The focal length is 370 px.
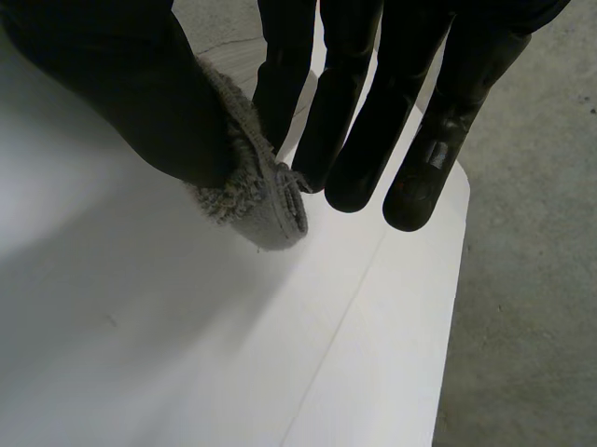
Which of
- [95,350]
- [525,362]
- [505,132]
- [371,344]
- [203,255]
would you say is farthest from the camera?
[525,362]

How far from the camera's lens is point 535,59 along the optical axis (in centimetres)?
57.5

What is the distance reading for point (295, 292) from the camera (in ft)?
0.882

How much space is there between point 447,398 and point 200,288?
1080 millimetres

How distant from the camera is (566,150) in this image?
2.026ft

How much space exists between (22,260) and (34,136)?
70 mm

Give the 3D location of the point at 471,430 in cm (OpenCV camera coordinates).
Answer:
(52.2, 62.4, 107.7)

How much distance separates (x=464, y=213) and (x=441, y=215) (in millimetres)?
96

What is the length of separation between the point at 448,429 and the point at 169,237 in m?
1.228

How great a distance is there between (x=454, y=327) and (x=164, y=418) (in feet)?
2.900

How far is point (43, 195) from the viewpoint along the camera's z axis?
184 millimetres

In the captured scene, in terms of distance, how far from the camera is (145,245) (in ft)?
0.683

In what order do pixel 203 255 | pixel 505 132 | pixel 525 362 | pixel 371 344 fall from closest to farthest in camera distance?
pixel 203 255 → pixel 371 344 → pixel 505 132 → pixel 525 362

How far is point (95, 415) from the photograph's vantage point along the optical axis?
161 millimetres

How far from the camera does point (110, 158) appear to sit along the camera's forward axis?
0.217 meters

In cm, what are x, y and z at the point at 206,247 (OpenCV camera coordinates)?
(-5.7, 1.7, 23.5)

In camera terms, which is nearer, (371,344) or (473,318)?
(371,344)

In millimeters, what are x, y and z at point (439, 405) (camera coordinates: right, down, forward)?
(429, 551, 1083)

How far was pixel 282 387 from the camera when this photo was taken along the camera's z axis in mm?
228

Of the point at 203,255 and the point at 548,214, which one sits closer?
the point at 203,255

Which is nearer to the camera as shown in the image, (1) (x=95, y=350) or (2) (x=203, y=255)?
(1) (x=95, y=350)

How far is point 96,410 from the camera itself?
0.531ft

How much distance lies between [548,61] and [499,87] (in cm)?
7.2
